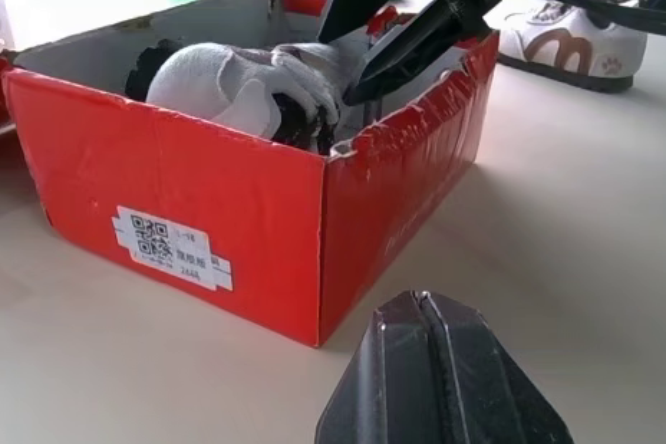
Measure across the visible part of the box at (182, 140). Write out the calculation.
Actual size ≈ 18.1 cm
Endpoints: (6, 102), (442, 198)
Size in the image = √((442 - 6)² + (198 - 102)²) = 446 px
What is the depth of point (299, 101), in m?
0.236
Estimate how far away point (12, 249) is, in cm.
23.2
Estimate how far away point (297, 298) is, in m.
0.192
